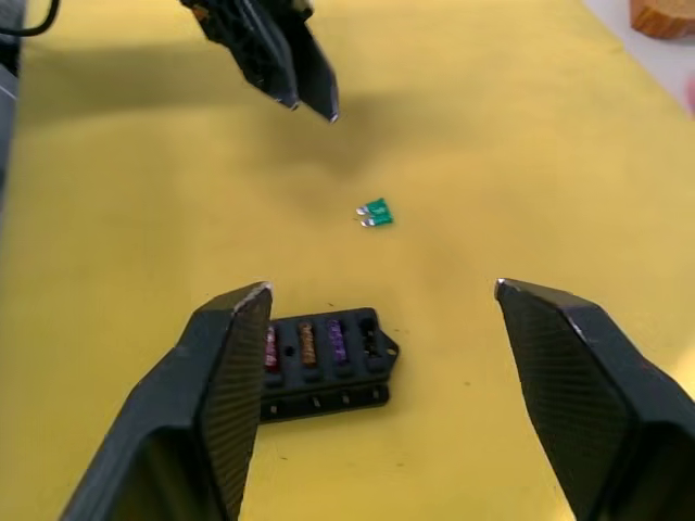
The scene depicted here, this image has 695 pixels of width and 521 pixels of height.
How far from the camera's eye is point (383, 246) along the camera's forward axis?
0.264 meters

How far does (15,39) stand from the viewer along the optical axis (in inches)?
12.93

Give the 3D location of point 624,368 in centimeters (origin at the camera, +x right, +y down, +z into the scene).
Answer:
(4.2, 1.7, 6.3)

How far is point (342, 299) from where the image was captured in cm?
24.4

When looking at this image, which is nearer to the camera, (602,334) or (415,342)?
(602,334)

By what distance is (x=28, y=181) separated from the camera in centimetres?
26.6

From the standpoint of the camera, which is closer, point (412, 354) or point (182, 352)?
point (182, 352)

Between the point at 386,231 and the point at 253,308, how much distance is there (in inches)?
7.53

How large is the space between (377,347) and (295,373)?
0.040 meters

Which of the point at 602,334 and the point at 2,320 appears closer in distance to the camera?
the point at 602,334

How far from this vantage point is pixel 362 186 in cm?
28.7

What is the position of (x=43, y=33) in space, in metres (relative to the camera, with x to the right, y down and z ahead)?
(-0.244, -0.178, 0.338)

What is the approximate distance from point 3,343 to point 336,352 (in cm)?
17.0

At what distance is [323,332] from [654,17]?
0.558 metres

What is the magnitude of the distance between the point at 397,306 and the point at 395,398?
0.170ft

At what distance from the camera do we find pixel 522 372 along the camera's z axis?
0.092 meters

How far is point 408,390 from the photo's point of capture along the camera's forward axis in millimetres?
220

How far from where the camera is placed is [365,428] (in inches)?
8.25

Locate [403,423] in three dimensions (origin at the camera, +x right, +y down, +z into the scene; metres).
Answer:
(0.028, 0.085, 0.211)

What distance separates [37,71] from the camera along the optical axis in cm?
31.7

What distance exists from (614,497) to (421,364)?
0.165 metres
